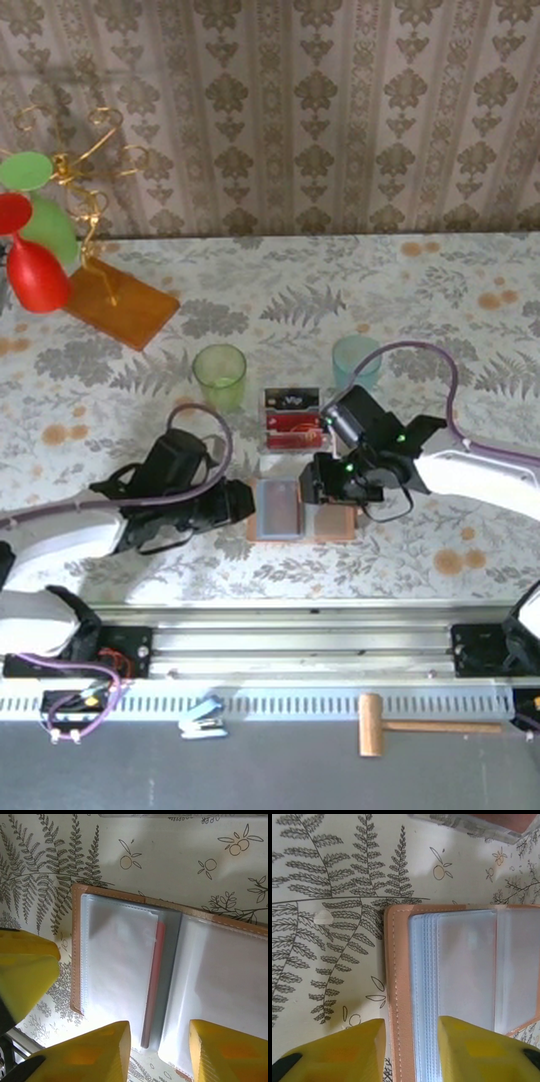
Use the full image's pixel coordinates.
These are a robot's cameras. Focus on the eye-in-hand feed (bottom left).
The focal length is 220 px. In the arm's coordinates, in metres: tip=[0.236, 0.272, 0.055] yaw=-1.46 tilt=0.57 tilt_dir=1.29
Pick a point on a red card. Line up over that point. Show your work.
Red card: at (157, 976)
Spot straight below the gripper: (189, 1000)
Offset right in the image ~ -0.019 m
Offset up in the image ~ 0.011 m
Image right, in the arm's axes = (cos(yaw), sin(yaw)) = (cos(-1.46), sin(-1.46)) = (0.111, -0.994)
Image up, in the arm's axes = (-sin(yaw), cos(yaw)) = (0.994, 0.111)
Move = offset right * image right + offset up * image up = -0.019 * (0.111, -0.994) + 0.011 * (0.994, 0.111) = (0.009, 0.020) m
Goal = tip + move = (0.236, 0.272) + (0.009, 0.020) = (0.245, 0.292) m
Distance to move = sqrt(0.009**2 + 0.020**2) = 0.022 m
Lined up to begin with (within 0.02 m)? 0.022 >= 0.02, so no
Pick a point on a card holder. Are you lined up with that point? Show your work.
Card holder: at (239, 982)
Spot straight below the gripper: (189, 1000)
Offset right in the image ~ 0.026 m
Offset up in the image ~ 0.016 m
Image right, in the arm's axes = (cos(yaw), sin(yaw)) = (cos(-1.46), sin(-1.46)) = (0.111, -0.994)
Image up, in the arm's axes = (-sin(yaw), cos(yaw)) = (0.994, 0.111)
Move = offset right * image right + offset up * image up = 0.026 * (0.111, -0.994) + 0.016 * (0.994, 0.111) = (0.019, -0.024) m
Goal = tip + move = (0.236, 0.272) + (0.019, -0.024) = (0.255, 0.248) m
Distance to move = sqrt(0.019**2 + (-0.024)**2) = 0.031 m
Lined up (within 0.02 m)? 0.031 >= 0.02, so no
